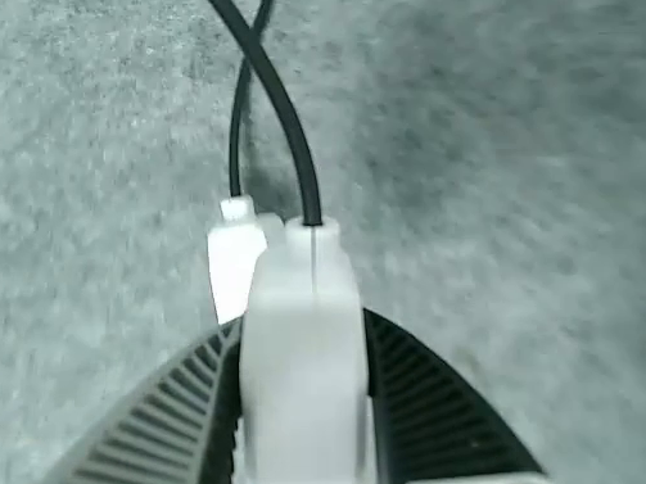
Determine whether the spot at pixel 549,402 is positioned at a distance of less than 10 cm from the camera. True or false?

False.

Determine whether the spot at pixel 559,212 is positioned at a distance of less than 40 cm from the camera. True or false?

True.

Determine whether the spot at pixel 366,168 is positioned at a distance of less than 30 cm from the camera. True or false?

True.

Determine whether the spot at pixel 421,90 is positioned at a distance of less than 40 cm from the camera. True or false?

True.

